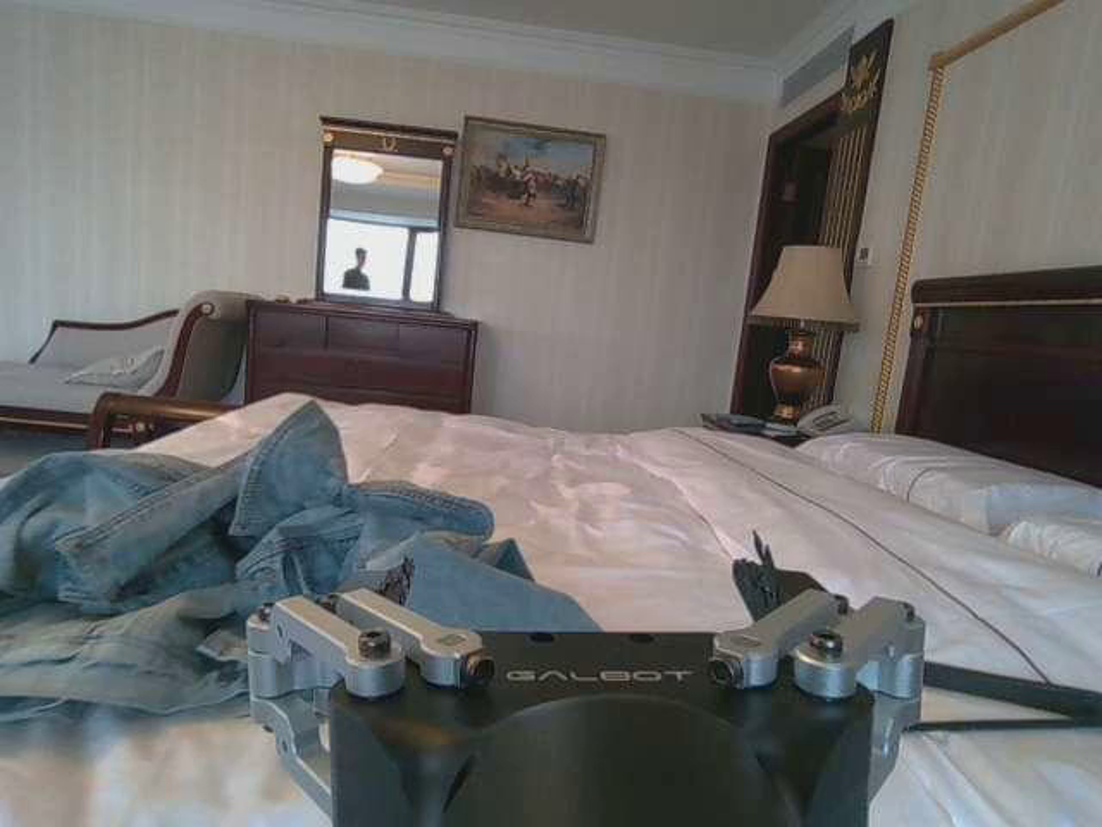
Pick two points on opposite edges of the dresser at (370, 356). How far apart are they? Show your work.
Real span: about 112.8 cm
Edges: (249, 349), (473, 362)
Span in pixels = sqrt((473 - 249)^2 + (362 - 349)^2) = 224 px
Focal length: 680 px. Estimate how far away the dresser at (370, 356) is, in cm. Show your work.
Distance = focal length * real span / span in pixels = 680 * 112.8 / 224 = 342.4 cm
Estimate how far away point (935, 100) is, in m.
2.394
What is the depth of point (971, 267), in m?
2.131
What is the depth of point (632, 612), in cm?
78.3
